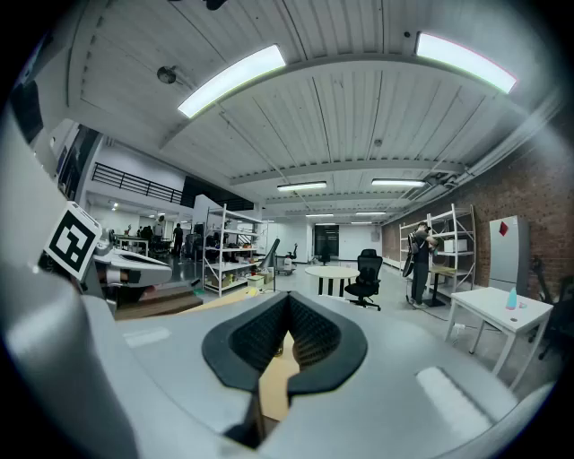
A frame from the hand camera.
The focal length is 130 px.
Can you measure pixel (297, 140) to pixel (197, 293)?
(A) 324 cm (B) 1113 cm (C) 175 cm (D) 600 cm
(A)
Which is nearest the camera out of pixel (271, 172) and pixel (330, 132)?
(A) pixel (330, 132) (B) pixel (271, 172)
(A)
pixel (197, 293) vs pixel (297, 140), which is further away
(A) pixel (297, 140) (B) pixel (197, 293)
(B)
